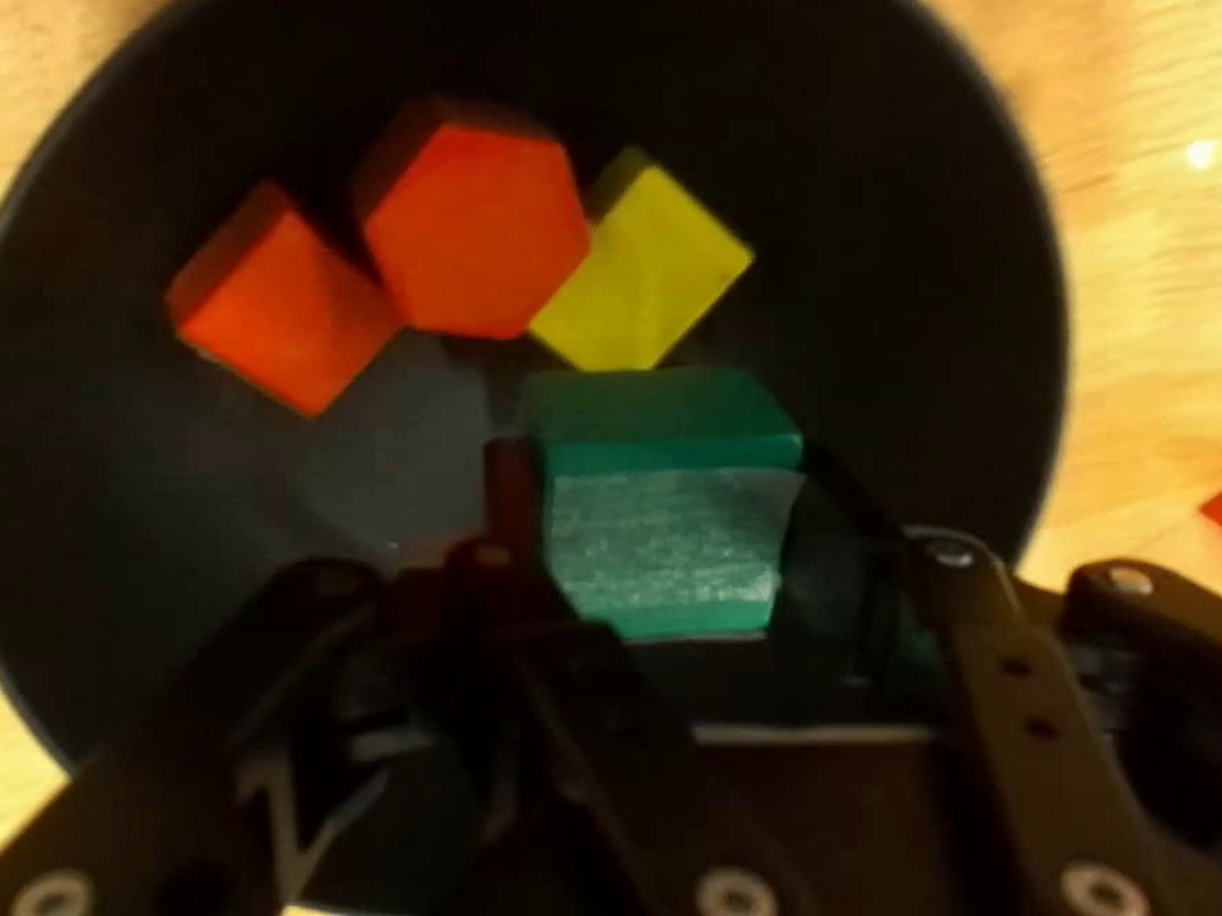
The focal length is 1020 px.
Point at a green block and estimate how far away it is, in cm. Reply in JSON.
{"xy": [673, 548], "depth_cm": 15.9}
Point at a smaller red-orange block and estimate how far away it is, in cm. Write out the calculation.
Position in the image: (288, 312)
Opposite edges: (208, 242), (351, 379)
Span in pixels = √((351 - 208)² + (379 - 242)²) = 198 px
True span ≈ 3.3 cm
Depth = focal length · true span / span in pixels = 1020 · 3.3 / 198 = 17.0 cm
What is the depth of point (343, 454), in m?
0.21
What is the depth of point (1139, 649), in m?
0.11
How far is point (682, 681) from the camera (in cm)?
20.6
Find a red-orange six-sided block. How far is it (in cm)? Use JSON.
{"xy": [475, 231], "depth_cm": 16.4}
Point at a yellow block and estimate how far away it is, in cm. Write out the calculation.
Position in the image: (646, 271)
Opposite edges: (555, 353), (695, 199)
Span in pixels = √((695 - 555)² + (353 - 199)²) = 208 px
True span ≈ 3.7 cm
Depth = focal length · true span / span in pixels = 1020 · 3.7 / 208 = 18.1 cm
